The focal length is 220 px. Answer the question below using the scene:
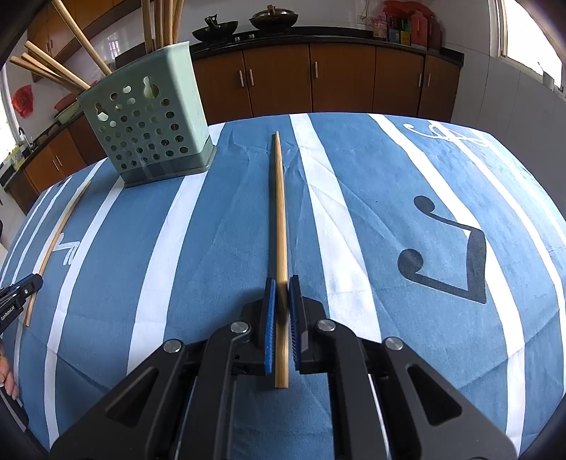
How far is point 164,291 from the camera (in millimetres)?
134

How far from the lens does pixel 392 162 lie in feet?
0.69

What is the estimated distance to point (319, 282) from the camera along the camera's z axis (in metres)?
0.13

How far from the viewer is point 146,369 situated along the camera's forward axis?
0.05 metres

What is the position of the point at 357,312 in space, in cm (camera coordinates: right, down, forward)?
(4.3, 4.8, 11.6)

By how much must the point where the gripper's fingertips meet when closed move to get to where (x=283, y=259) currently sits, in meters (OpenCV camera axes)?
(-0.001, -0.017, 0.010)

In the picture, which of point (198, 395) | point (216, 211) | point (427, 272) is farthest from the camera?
point (216, 211)

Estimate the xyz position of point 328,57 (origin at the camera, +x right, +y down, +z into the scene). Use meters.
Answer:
(0.264, -1.000, 0.956)

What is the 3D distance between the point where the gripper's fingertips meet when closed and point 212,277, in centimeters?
5.0

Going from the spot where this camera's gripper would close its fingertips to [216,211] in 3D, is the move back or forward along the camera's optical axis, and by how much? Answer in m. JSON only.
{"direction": "forward", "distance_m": 0.051}

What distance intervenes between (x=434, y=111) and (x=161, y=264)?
183.8cm

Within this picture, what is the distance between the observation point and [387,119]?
0.30 m

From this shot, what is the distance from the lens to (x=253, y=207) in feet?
0.59

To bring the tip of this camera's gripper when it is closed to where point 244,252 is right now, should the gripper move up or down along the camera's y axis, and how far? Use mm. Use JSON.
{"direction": "up", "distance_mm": 21}

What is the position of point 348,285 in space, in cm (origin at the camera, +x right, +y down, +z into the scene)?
(4.1, 3.4, 12.8)

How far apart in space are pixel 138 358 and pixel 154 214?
5.32 inches

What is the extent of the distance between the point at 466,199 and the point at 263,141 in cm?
24.7

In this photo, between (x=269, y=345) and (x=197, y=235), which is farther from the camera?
(x=197, y=235)

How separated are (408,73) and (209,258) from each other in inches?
62.84

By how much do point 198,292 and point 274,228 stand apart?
0.07 meters

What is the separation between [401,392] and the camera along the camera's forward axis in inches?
1.71

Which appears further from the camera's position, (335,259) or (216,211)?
(216,211)

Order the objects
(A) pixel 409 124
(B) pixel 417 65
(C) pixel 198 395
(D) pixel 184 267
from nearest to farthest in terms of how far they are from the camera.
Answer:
(C) pixel 198 395, (D) pixel 184 267, (A) pixel 409 124, (B) pixel 417 65

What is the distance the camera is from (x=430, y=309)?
109 millimetres

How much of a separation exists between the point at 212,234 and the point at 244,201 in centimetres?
4.1

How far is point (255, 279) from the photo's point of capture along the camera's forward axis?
13.6 cm

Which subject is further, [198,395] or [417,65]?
[417,65]
